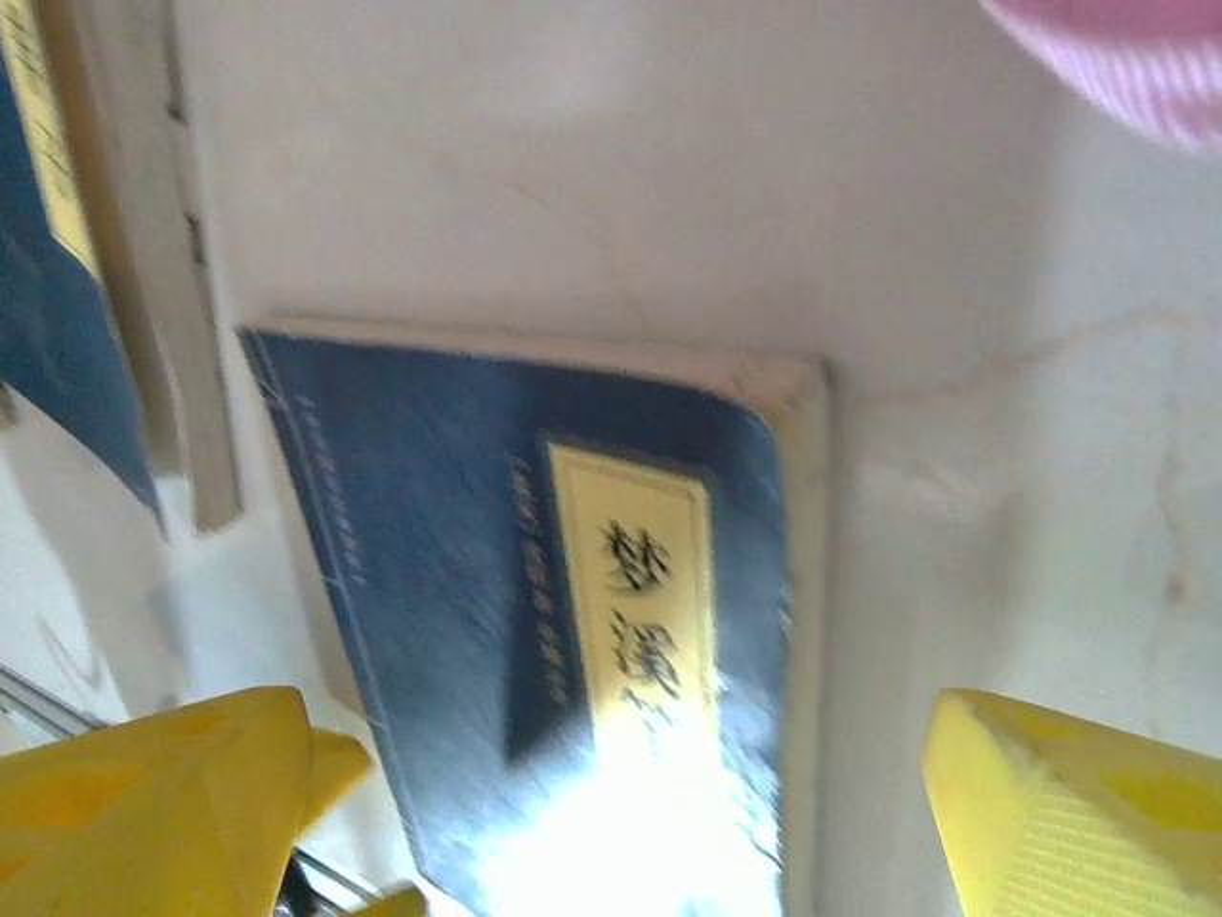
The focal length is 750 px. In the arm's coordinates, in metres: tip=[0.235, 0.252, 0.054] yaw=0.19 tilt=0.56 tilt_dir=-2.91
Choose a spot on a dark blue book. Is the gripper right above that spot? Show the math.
Dark blue book: pixel (62, 352)
Going straight down, the gripper lands at: (714, 606)
Gap right in the picture ~ -0.203 m
Gap up in the picture ~ 0.001 m
Picture right, in the arm's axes = (cos(yaw), sin(yaw)) = (cos(0.19), sin(0.19)) = (0.982, 0.189)
Picture up, in the arm's axes = (-sin(yaw), cos(yaw)) = (-0.189, 0.982)
Move = gap right * picture right + gap up * picture up = -0.203 * (0.982, 0.189) + 0.001 * (-0.189, 0.982) = (-0.200, -0.037) m
New position = tip + move = (0.235, 0.252) + (-0.200, -0.037) = (0.035, 0.215) m
Length of the move = sqrt((-0.200)**2 + (-0.037)**2) = 0.203 m
Lined up (within 0.02 m)? 0.203 >= 0.02, so no
